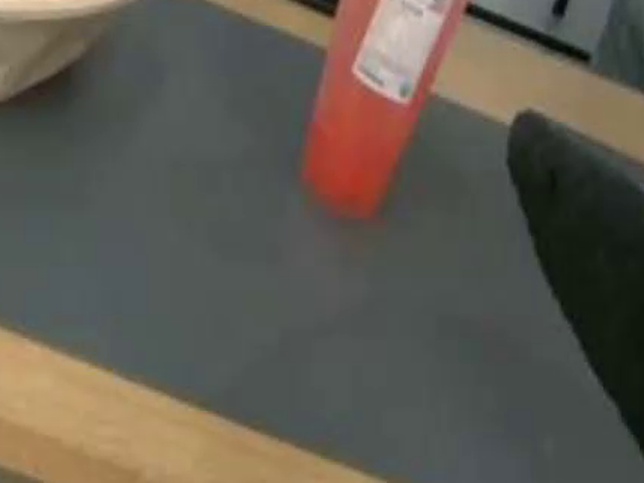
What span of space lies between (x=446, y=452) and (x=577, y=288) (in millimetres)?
247

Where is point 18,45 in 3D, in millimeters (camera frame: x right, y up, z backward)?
(-160, 77, -366)

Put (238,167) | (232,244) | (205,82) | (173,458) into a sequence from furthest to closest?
(205,82), (238,167), (232,244), (173,458)

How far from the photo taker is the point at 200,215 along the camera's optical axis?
409mm

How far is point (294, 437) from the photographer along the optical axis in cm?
32.7

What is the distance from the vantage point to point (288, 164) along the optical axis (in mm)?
491

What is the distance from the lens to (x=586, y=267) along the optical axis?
12.3 cm

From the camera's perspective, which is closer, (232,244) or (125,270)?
(125,270)

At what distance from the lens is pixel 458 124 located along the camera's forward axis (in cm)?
65.9

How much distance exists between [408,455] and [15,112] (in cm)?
25.3

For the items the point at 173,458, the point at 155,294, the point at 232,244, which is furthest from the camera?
the point at 232,244

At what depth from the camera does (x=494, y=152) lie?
645mm

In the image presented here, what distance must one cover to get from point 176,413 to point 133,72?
0.798 ft

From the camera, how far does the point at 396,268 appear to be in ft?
1.495

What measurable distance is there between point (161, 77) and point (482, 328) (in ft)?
0.792

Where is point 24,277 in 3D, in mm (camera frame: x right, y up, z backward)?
(-133, -13, -318)

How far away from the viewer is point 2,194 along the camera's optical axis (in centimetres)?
34.8

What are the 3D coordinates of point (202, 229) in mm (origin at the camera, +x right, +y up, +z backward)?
(-65, 5, -400)

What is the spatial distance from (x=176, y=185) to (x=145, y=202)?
0.095ft

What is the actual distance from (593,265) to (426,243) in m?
0.371

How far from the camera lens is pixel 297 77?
59.7cm

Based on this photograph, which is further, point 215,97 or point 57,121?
point 215,97
